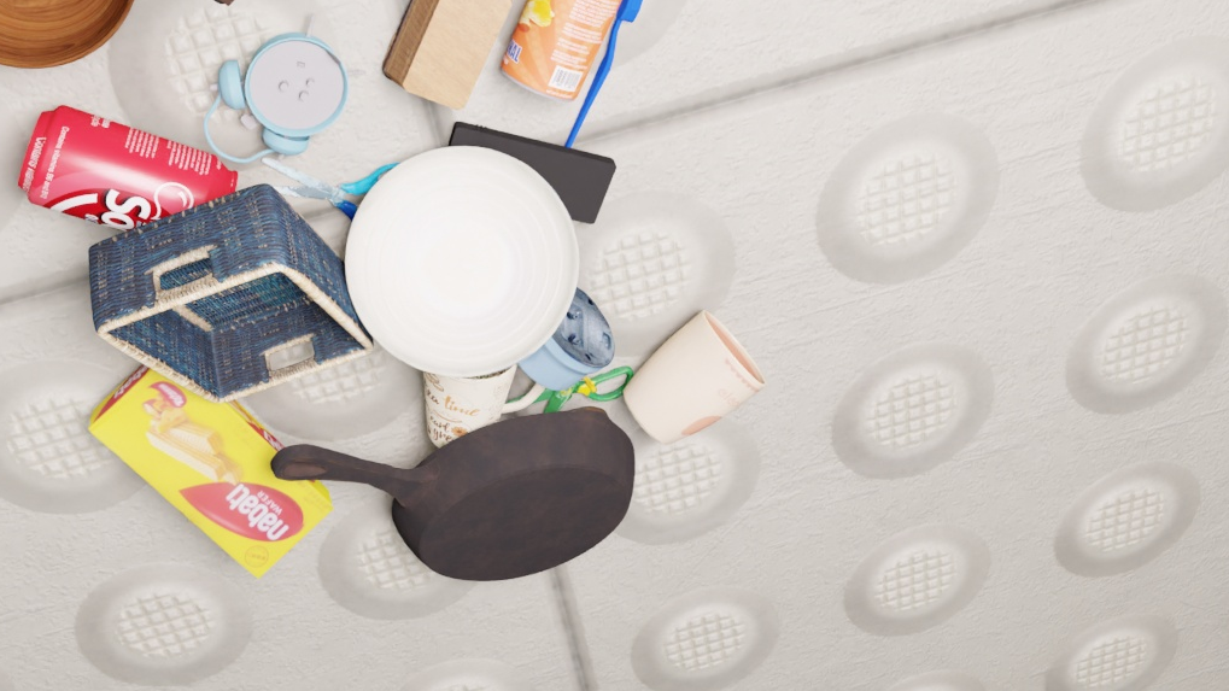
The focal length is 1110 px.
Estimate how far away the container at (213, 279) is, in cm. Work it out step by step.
Endpoints: (101, 338), (336, 256)
Real span ≈ 18.4 cm
Span in pixels = √((336 - 101)² + (338 - 256)²) = 249 px
Depth = focal length · real span / span in pixels = 1110 · 18.4 / 249 = 82.0 cm
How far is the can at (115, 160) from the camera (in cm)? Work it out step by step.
Endpoints: (34, 124), (234, 191)
Real span ≈ 15.4 cm
Span in pixels = √((234 - 34)² + (191 - 124)²) = 211 px
Depth = focal length · real span / span in pixels = 1110 · 15.4 / 211 = 81.0 cm
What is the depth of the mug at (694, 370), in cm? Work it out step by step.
Endpoints: (635, 421), (740, 343)
Real span ≈ 11.7 cm
Span in pixels = √((740 - 635)² + (421 - 343)²) = 131 px
Depth = focal length · real span / span in pixels = 1110 · 11.7 / 131 = 99.1 cm
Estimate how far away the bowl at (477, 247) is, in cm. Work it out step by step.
Endpoints: (344, 261), (580, 261)
Real span ≈ 18.3 cm
Span in pixels = 580 - 344 = 236 px
Depth = focal length · real span / span in pixels = 1110 · 18.3 / 236 = 86.1 cm
